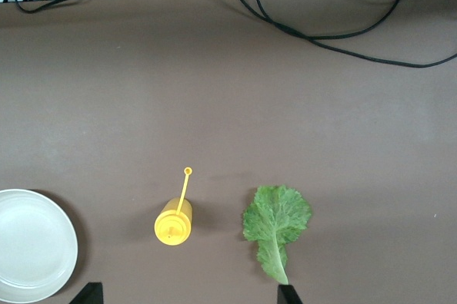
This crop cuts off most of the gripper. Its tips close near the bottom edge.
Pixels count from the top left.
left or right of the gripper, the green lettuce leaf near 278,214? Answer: right
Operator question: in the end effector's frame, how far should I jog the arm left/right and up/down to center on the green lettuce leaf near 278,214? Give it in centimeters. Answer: right 12.8 centimeters, down 3.5 centimeters
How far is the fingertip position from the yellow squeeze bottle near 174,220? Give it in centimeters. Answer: 21.9 centimeters
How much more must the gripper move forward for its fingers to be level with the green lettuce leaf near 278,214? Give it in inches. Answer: 13.8 inches
